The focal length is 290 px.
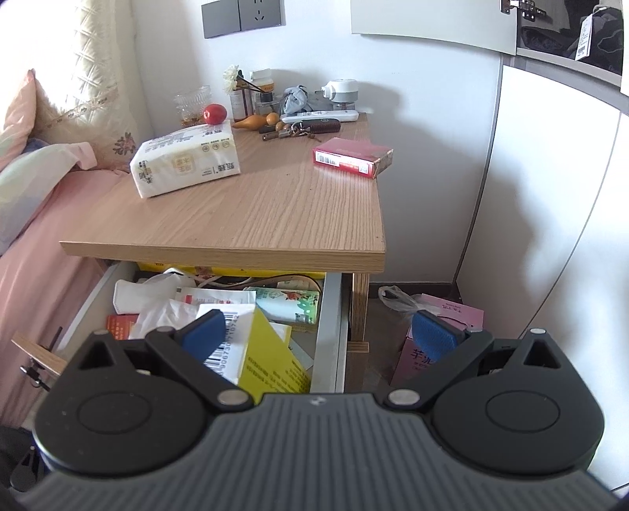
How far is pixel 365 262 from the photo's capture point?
0.752 ft

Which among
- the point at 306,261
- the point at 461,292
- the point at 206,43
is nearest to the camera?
the point at 306,261

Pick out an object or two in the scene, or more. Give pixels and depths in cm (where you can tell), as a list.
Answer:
- yellow box [271,362]
- barcoded white packet [228,346]
- red box [120,326]: 29.8 cm
- pink box [410,364]: 55.2 cm
- drawer [332,326]: 25.3 cm
- green tissue pack [291,305]: 31.7 cm

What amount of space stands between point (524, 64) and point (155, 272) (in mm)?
751

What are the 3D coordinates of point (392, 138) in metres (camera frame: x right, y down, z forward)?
(0.161, -0.227, 0.601)

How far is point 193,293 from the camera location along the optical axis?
325mm

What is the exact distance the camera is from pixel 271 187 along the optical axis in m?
0.312

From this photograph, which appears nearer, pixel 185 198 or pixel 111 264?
pixel 185 198

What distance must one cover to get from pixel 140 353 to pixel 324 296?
21.7cm

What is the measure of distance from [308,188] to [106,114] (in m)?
0.525

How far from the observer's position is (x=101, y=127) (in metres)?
0.477

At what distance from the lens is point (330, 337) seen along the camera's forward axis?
0.244 m

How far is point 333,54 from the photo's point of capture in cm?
49.6

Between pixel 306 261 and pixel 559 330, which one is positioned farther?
pixel 559 330

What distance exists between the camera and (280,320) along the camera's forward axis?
315mm

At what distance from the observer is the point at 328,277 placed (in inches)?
11.84

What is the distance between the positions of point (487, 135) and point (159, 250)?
67.0cm

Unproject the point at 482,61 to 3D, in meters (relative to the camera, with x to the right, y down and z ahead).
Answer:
(0.342, -0.377, 0.453)
